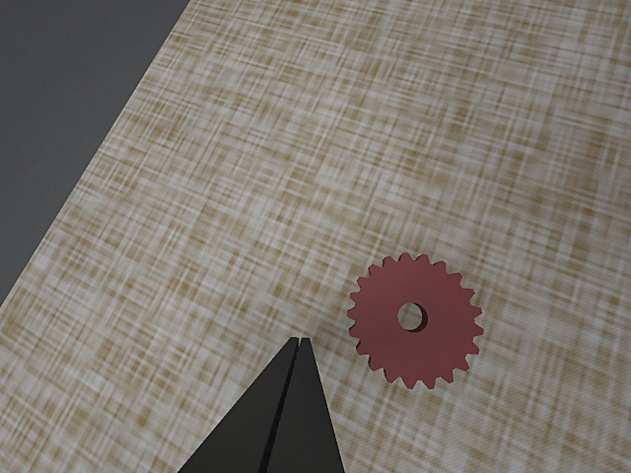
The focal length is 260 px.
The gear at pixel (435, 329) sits 9.1 cm from the camera.
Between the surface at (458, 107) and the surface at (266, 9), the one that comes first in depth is the surface at (458, 107).
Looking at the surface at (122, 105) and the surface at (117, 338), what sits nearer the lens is the surface at (117, 338).
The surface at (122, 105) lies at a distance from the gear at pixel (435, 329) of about 158.0 cm.
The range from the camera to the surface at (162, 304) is 11.4 cm.
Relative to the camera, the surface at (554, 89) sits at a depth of 11.3 cm.
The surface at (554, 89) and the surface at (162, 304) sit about 19.3 cm from each other.
